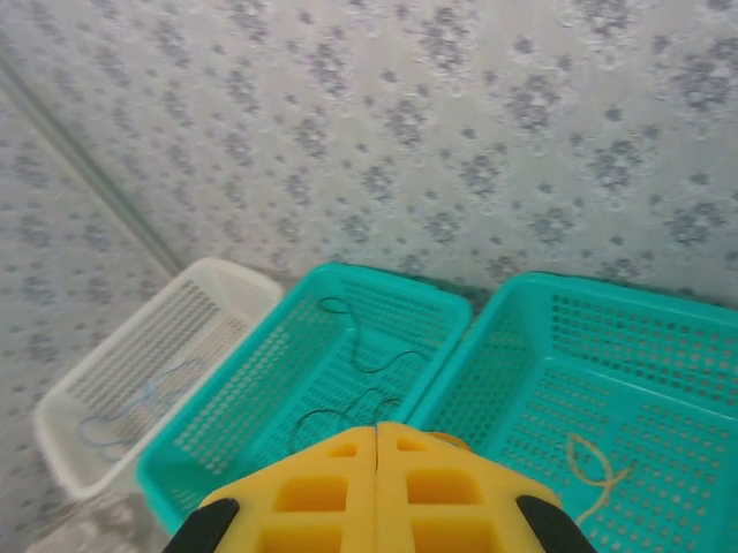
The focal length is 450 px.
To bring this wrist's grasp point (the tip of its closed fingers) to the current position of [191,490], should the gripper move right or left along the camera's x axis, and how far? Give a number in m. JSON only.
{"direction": "left", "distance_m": 0.206}

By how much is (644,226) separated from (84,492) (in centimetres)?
64.4

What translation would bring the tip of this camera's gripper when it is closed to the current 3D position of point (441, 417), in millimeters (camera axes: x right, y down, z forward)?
(65, 97, 330)

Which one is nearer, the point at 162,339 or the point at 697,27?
the point at 697,27

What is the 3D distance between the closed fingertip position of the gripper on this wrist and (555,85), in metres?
0.341

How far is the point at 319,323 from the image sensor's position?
645 millimetres

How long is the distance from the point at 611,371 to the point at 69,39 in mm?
722

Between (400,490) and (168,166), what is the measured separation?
66.6cm

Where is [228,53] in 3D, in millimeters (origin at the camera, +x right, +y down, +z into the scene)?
(-142, -225, 449)

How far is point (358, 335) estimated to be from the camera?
0.656 meters

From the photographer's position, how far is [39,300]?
2.173ft

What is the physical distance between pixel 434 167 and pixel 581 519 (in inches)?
13.70

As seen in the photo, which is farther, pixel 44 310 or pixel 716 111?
pixel 44 310

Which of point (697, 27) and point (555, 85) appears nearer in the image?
point (697, 27)

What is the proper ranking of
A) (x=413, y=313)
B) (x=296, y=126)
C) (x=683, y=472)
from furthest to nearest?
(x=413, y=313) → (x=296, y=126) → (x=683, y=472)

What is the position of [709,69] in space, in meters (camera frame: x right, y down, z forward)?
(0.226, -0.138, 0.297)

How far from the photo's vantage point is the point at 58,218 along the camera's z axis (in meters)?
0.678

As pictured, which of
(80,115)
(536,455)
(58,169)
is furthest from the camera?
(58,169)

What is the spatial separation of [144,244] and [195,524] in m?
0.829

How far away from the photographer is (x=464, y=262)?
1.737ft

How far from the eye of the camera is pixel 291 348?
2.027 ft

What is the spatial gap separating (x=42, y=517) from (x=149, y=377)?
0.243 metres

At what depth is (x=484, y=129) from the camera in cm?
39.6

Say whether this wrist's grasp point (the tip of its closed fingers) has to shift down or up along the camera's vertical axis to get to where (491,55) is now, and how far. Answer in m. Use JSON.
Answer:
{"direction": "up", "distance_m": 0.208}

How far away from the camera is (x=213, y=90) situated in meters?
0.493

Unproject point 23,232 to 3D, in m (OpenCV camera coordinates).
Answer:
(-0.500, -0.065, 0.642)

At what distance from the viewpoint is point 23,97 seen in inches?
24.64
